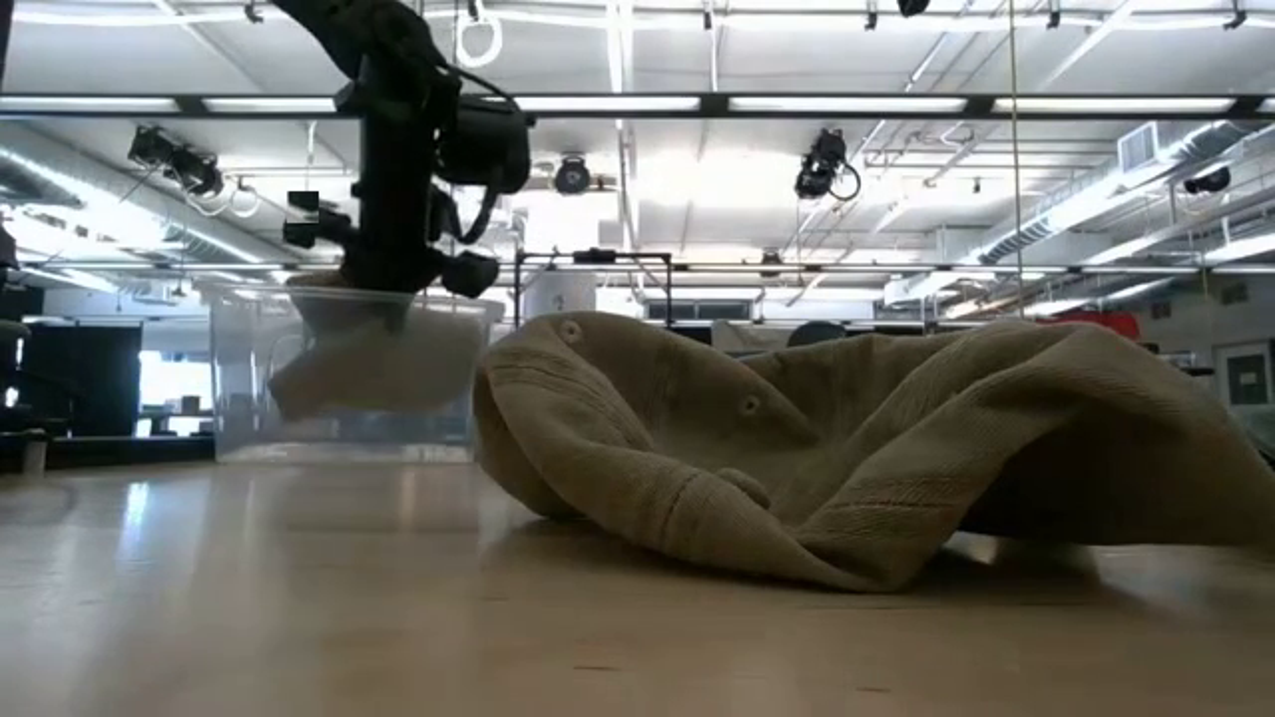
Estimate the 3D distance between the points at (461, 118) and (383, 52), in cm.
7.1
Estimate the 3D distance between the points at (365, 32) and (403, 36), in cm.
2.7
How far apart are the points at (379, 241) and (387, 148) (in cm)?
8.0
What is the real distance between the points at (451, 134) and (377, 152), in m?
0.06
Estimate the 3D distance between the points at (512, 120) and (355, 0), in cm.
14.1
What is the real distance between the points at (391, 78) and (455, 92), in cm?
4.8
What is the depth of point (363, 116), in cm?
49.0
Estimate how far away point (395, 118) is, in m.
0.49
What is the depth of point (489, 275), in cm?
56.0
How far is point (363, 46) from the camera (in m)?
0.49
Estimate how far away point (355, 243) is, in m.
0.55
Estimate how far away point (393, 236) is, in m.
0.54
